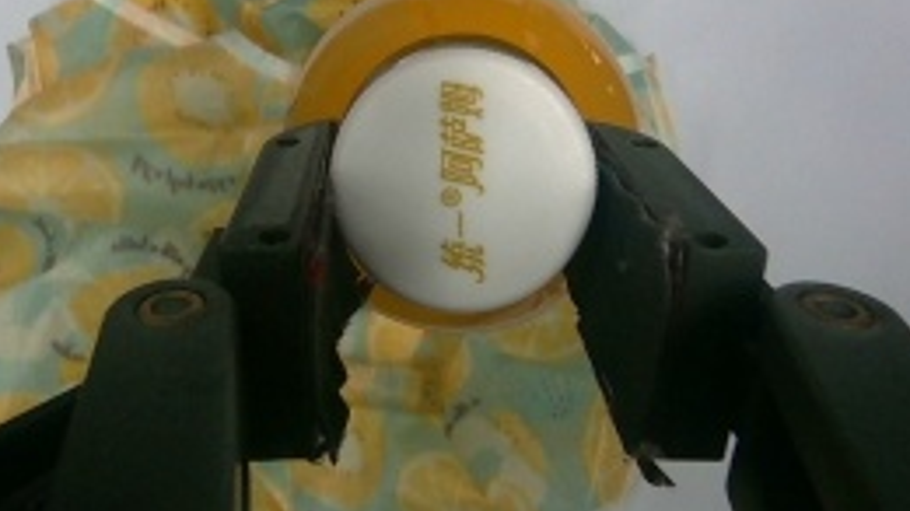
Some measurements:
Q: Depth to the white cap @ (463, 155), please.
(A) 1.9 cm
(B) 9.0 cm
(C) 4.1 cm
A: B
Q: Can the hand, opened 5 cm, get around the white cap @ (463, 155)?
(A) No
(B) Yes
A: B
